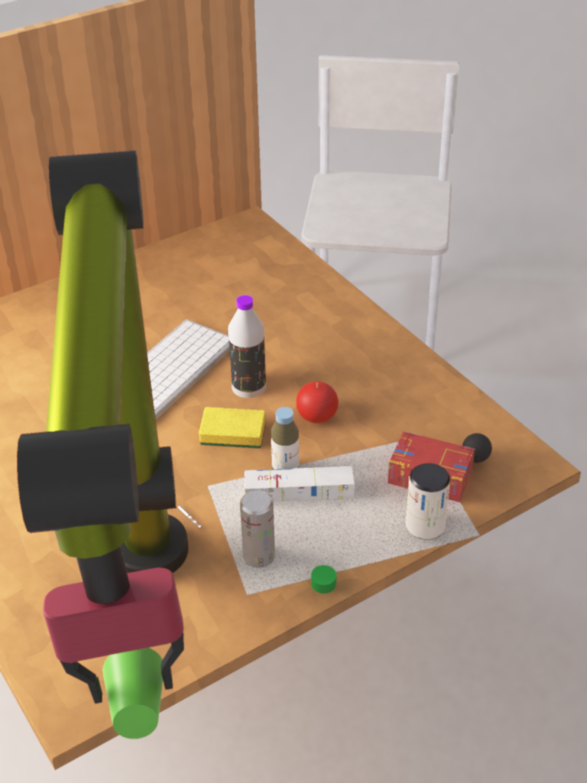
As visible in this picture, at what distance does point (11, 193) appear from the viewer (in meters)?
2.31

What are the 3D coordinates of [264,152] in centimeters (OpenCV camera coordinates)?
(-12.2, -99.0, 468.9)

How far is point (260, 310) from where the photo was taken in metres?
2.38

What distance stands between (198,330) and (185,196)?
41.0 centimetres

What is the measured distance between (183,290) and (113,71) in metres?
0.47

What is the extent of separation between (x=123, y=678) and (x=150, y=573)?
5.08 inches

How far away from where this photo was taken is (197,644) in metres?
1.74

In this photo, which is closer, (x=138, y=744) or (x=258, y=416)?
(x=258, y=416)

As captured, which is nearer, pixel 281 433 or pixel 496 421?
pixel 281 433

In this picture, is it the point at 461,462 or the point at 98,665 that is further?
the point at 461,462

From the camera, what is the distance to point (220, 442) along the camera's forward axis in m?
2.06

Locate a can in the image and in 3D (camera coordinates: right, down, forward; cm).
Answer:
(427, 501), at (21.7, 17.7, 182.9)

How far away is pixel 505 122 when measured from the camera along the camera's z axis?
15.941 ft

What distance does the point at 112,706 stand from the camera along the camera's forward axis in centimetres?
122.1

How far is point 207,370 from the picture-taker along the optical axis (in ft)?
7.31

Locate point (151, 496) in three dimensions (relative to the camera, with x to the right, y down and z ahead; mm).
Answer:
(-217, 161, 1730)

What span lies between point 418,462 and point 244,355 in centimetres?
39.0

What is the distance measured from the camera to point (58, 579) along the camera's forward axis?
1839 millimetres
